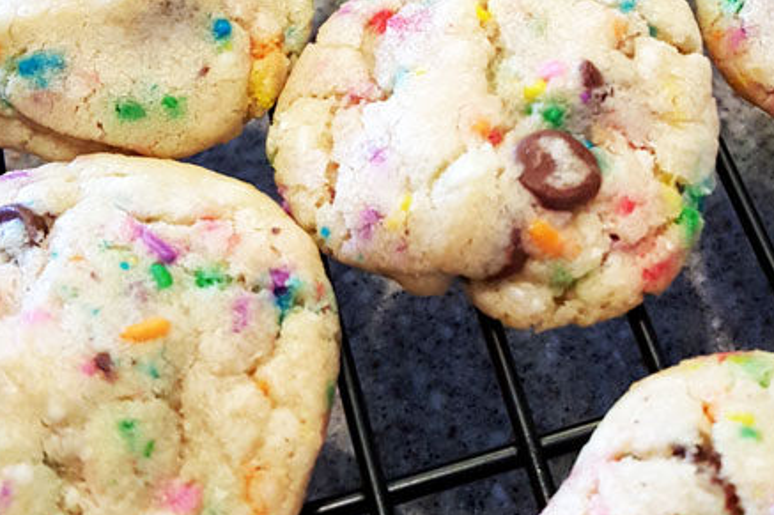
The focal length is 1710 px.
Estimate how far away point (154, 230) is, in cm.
19.5
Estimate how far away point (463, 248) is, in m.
0.195
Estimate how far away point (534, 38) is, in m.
0.205
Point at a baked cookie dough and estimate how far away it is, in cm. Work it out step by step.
Location: (507, 128)
Edges: (270, 135), (716, 121)
Size in pixels = sqrt((716 - 270)^2 + (135 - 121)^2) = 446 px
Real size: about 5.3 cm
Depth = focal length * real size / size in pixels = 1710 * 5.3 / 446 = 20.3 cm
